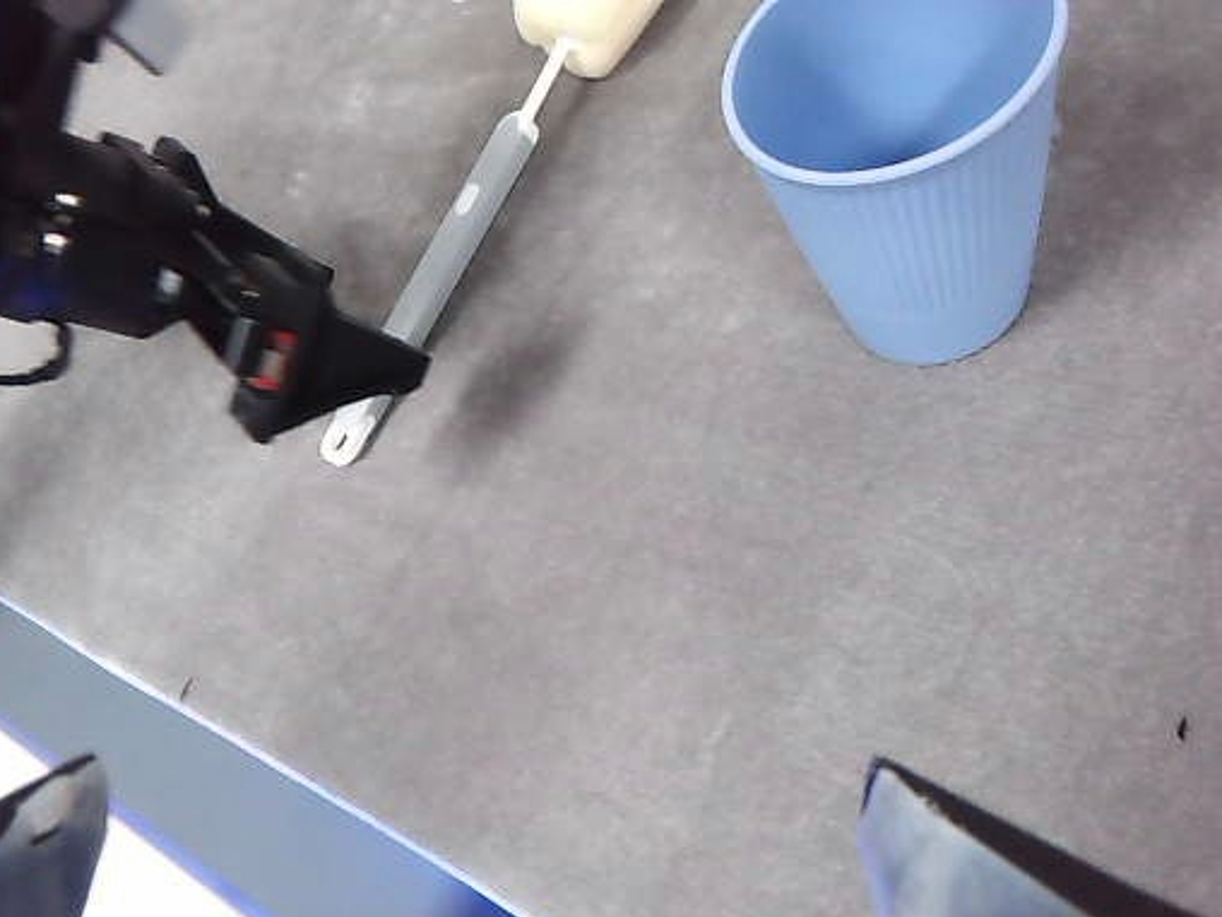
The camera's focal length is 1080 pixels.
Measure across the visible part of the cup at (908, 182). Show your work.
Physical size ≈ 7.7 cm
Edge pixels: (763, 182), (1047, 182)
Size in the image = 1047 − 763 = 284 px
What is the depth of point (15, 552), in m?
0.54
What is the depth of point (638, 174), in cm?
44.1
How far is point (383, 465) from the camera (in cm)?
44.7
